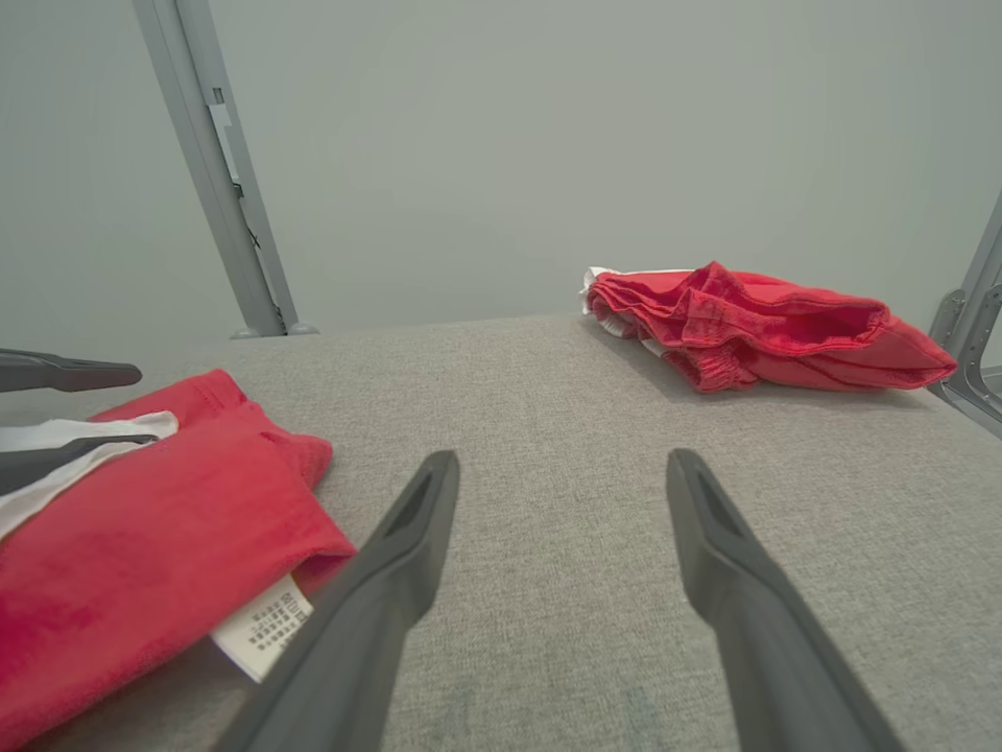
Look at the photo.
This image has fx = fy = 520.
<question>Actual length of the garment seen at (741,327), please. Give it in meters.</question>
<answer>0.169 metres.</answer>
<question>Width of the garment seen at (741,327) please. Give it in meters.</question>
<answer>0.051 metres.</answer>
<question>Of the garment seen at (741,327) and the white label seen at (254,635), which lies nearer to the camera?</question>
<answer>The white label.</answer>
